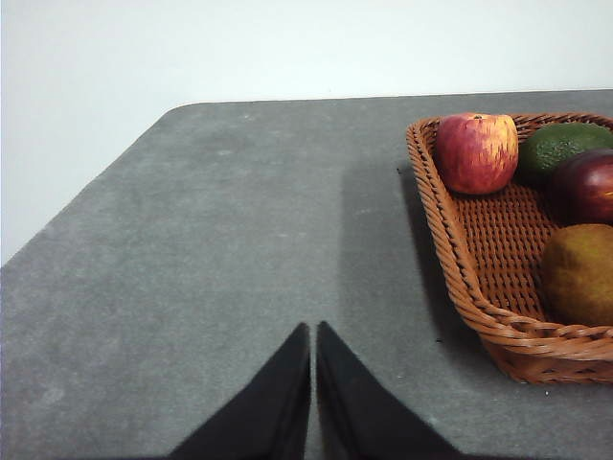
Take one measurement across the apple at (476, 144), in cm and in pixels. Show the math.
True size: about 6.8 cm
Edge pixels: (476, 113), (476, 194)
Apparent size = 194 - 113 = 81 px
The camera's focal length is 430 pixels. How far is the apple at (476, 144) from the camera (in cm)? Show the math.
Depth = focal length * true size / apparent size = 430 * 6.8 / 81 = 36.1 cm
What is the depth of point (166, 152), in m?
0.55
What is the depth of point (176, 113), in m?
0.70
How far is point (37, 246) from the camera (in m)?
0.38
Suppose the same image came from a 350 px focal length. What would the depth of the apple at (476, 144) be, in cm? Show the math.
Depth = focal length * true size / apparent size = 350 * 6.8 / 81 = 29.4 cm
